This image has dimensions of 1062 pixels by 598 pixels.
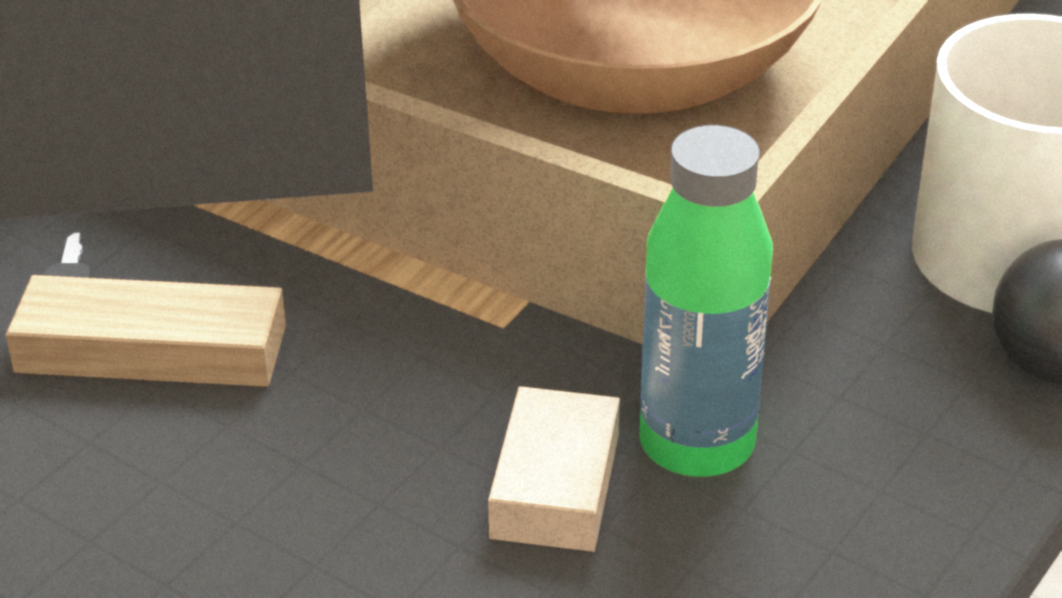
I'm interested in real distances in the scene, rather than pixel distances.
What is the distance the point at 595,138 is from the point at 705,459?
0.221 meters

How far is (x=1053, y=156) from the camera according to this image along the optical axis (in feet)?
2.585

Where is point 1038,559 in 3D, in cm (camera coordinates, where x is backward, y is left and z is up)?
(-74.4, -18.6, -9.5)

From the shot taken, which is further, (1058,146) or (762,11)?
(762,11)

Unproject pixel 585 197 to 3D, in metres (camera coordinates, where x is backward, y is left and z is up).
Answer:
(-0.798, -0.021, 0.040)

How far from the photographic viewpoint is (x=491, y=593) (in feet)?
2.375

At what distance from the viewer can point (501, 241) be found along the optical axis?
83.8cm

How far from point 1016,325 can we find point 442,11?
0.366 meters

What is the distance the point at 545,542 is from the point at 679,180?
143mm

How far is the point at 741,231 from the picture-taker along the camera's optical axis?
70.5 centimetres

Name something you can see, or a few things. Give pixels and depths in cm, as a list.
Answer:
- box (554,469): 74.2 cm
- mug (990,156): 79.8 cm

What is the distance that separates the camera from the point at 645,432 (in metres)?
0.773

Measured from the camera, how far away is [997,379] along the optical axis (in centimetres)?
81.0

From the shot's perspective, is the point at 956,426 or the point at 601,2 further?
the point at 601,2

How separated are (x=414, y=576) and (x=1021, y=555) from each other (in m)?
0.220

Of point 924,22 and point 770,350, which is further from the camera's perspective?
point 924,22

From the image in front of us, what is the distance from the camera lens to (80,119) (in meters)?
0.653

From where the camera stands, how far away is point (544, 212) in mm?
815
